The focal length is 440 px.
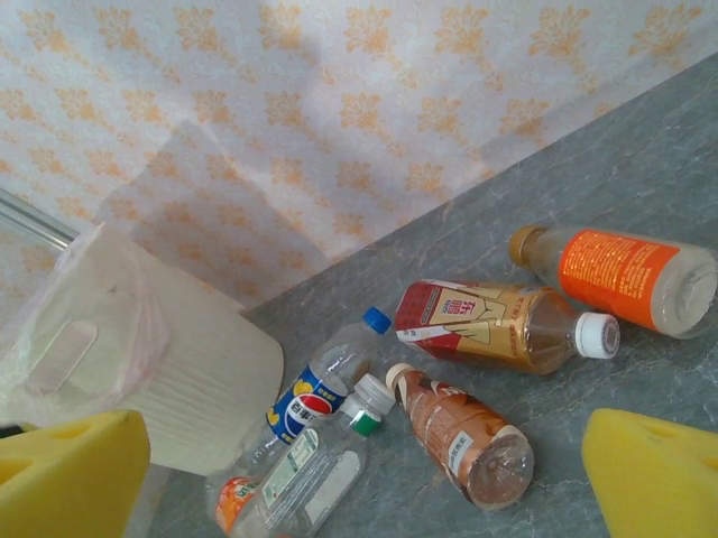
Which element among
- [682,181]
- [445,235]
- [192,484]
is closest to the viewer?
[682,181]

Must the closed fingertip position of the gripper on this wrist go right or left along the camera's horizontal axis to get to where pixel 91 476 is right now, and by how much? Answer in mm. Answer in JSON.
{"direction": "left", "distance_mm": 48}

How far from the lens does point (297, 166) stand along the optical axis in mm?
598

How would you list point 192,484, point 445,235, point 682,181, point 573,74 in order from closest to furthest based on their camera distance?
point 682,181 < point 573,74 < point 445,235 < point 192,484

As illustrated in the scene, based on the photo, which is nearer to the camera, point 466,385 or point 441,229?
point 466,385

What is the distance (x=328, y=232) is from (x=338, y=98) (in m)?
0.227

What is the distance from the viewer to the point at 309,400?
0.464 metres

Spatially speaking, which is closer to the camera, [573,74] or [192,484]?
[573,74]

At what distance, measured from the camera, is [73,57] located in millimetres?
522

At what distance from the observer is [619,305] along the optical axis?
28.3 cm

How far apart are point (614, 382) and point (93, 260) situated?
0.507 meters

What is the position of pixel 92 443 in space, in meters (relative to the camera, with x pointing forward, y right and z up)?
(0.076, -0.047, -0.031)

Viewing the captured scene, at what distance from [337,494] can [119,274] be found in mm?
335

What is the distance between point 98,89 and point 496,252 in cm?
52.7

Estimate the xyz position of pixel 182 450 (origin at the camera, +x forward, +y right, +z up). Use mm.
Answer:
(546, -227, -232)

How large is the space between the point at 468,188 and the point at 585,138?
14.8 centimetres

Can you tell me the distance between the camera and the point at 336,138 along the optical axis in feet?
1.819

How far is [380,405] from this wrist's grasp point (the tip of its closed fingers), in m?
0.336

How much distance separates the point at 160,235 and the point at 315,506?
54.0 cm

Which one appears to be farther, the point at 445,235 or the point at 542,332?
the point at 445,235

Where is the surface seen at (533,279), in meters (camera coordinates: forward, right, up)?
(0.405, 0.157, -0.013)

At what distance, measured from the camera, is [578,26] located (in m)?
0.419

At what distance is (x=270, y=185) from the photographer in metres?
0.631

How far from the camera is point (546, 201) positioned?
0.450m

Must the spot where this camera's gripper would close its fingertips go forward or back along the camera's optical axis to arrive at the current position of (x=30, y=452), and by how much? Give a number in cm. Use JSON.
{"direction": "back", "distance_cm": 2.2}

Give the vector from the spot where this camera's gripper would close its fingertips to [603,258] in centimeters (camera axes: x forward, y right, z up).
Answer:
(20.2, 16.2, 4.0)

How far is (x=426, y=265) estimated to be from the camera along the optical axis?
53.3cm
